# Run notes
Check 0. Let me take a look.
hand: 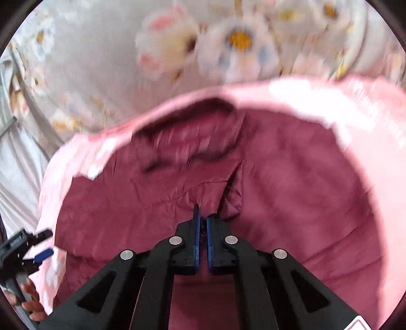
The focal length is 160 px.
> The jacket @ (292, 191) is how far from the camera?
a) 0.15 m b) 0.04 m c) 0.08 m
a)
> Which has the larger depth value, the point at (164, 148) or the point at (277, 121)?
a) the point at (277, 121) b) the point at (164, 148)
b)
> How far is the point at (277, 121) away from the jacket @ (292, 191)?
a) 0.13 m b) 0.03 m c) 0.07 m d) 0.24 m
a)
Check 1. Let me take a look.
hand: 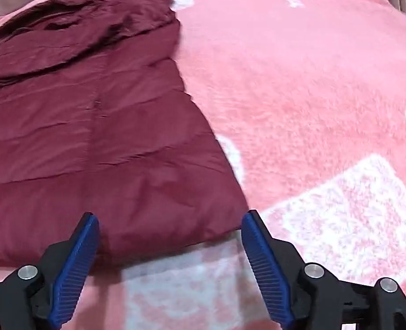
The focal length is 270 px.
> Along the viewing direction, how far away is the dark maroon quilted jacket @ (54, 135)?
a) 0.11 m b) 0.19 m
b)
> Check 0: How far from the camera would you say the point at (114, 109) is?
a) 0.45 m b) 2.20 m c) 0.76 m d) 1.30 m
a)
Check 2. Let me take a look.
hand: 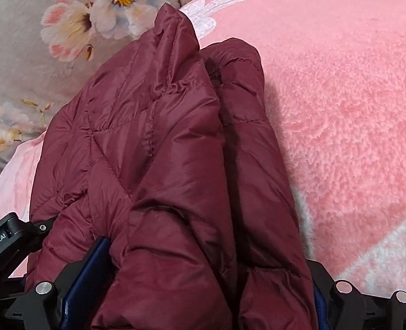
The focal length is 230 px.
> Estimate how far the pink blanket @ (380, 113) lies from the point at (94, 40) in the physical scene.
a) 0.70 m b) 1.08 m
a)
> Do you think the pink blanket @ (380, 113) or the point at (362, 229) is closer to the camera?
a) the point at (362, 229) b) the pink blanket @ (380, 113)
a)
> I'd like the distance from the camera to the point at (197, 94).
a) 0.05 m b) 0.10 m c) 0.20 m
b)
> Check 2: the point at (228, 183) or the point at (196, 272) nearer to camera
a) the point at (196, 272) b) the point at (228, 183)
a)
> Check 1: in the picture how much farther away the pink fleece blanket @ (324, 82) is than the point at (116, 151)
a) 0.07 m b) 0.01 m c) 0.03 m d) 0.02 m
a)
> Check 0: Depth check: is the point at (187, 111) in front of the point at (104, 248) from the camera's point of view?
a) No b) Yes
a)
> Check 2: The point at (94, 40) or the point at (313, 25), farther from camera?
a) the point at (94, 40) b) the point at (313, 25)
a)
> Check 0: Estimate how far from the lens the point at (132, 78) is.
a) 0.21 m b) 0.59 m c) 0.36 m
c)
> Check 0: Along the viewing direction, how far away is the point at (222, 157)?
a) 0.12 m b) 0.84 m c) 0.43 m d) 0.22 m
d)
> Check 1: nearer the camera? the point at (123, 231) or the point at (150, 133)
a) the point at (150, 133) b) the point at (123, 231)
b)
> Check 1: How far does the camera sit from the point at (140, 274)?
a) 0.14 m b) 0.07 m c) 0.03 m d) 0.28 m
a)
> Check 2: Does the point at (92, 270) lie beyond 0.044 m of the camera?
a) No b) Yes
b)
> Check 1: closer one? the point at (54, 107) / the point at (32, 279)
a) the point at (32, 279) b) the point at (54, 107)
a)
